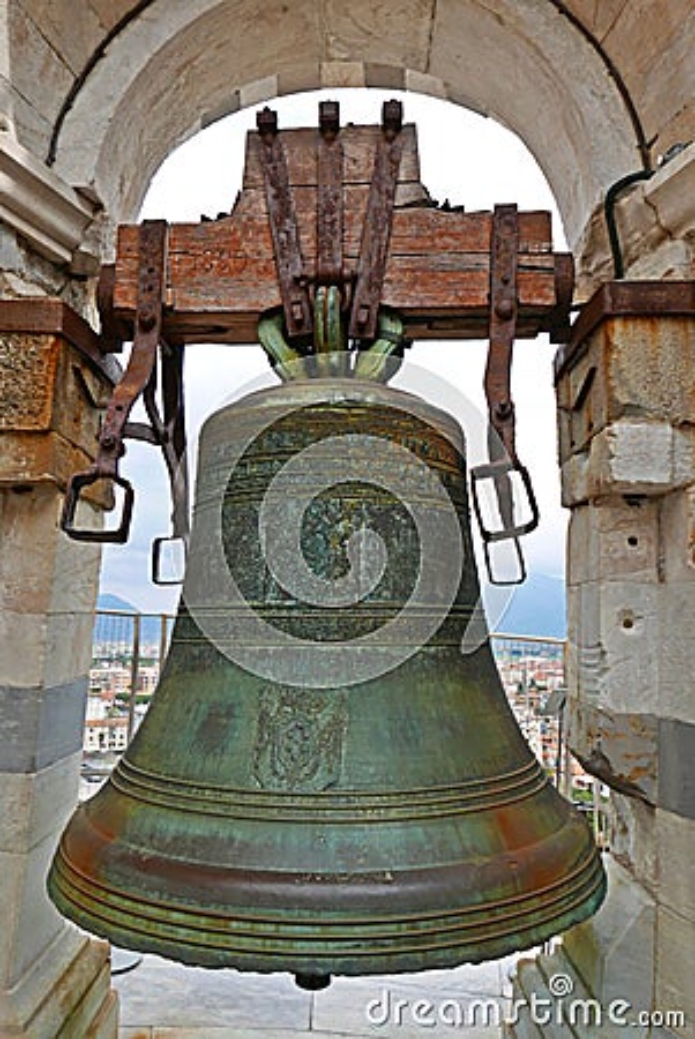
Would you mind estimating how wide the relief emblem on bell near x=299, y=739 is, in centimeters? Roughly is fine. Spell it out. twenty centimetres
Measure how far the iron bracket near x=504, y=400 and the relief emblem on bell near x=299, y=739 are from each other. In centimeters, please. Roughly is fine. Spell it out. ninety-two centimetres
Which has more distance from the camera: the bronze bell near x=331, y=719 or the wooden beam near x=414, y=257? the wooden beam
